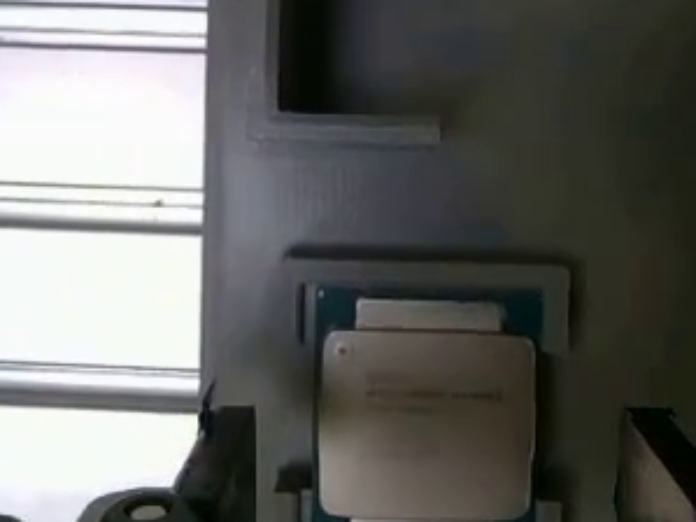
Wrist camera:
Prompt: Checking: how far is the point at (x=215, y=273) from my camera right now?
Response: 19.5 centimetres

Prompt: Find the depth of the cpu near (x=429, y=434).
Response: 18.4 centimetres

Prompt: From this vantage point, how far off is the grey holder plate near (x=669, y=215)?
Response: 19.0 centimetres

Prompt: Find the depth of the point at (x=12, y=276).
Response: 20.5 centimetres

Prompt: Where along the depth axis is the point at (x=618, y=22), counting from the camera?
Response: 18.5 centimetres

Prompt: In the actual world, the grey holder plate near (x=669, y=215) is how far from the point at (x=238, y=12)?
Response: 9.9 centimetres

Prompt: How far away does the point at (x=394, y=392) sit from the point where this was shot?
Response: 18.3 centimetres

